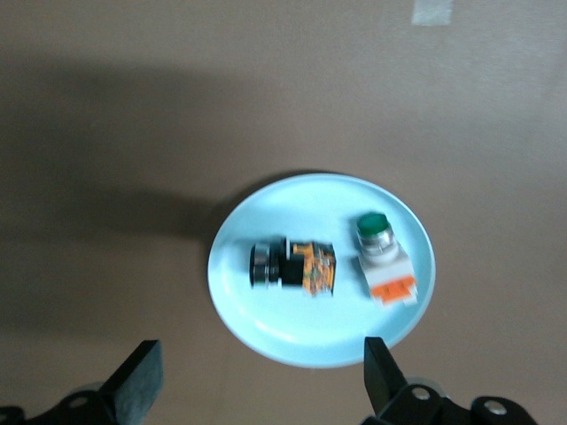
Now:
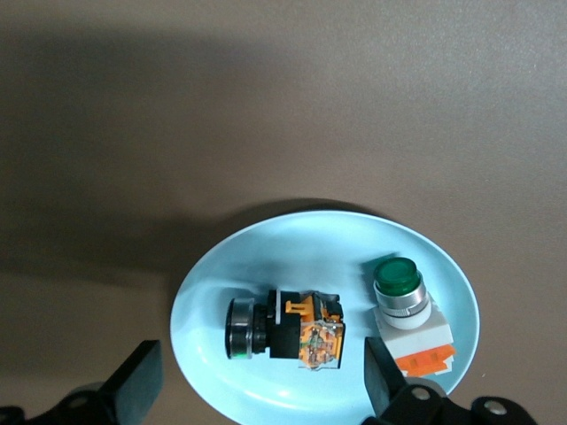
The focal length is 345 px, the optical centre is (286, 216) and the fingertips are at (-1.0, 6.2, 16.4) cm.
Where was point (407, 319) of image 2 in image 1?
[381, 255]
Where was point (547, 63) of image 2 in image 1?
[469, 75]
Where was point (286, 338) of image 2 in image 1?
[294, 271]
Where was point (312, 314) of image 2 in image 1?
[312, 253]
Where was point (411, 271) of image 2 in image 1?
[383, 221]
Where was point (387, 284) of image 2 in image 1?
[366, 230]
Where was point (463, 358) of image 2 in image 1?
[424, 290]
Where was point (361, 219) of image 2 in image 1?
[346, 182]
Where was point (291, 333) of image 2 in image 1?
[297, 267]
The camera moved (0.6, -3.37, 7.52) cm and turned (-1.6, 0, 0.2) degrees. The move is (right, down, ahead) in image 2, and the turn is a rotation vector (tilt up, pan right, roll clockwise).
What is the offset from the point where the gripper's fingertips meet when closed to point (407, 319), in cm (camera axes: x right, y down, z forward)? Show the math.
Match in image 1: (381, 255)
Lens distortion: small
Corrected for the turn = (381, 255) rotated by (1.6, 0, -0.2) degrees = (381, 245)
Disparity in y = 245 - 319 = -74 px
Pixels from centre = 245 - 216 = 29 px
Depth = (focal length × move down - pixels from centre × move ahead) / disparity = (345 × (-3.37) - 29 × 7.52) / (-74) = (-1162.65 - 218.08) / (-74) = -1380.73 / (-74) = 18.7 cm
Right of the camera = (x - centre x) × depth / focal length = (407 - 286) × 18.7 / 345 = 6.6 cm
Down from the camera = (y - centre y) × depth / focal length = (319 - 216) × 18.7 / 345 = 5.6 cm
Offset = (right, down, depth) - fingertips = (6.6, 5.6, 18.7) - (-1.0, 6.2, 16.4) = (7.6, -0.6, 2.3) cm
Between the fingers? no
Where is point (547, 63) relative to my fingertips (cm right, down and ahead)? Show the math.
Match in image 1: (469, 75)
Lens distortion: small
Corrected for the turn = (469, 75) rotated by (1.6, 0, -0.2) degrees = (471, 63)
Disparity in x = 471 - 547 = -76 px
Pixels from centre = 471 - 286 = 185 px
Depth = (focal length × move right - pixels from centre × move ahead) / disparity = (345 × 0.6 - 185 × 7.52) / (-76) = (207 - 1391.2) / (-76) = -1184.2 / (-76) = 15.6 cm
Right of the camera ≈ 12.0 cm
Down from the camera ≈ -7.0 cm
Offset = (right, down, depth) - fingertips = (12.0, -7.0, 15.6) - (-1.0, 6.2, 16.4) = (13.0, -13.2, -0.8) cm
Between the fingers? no
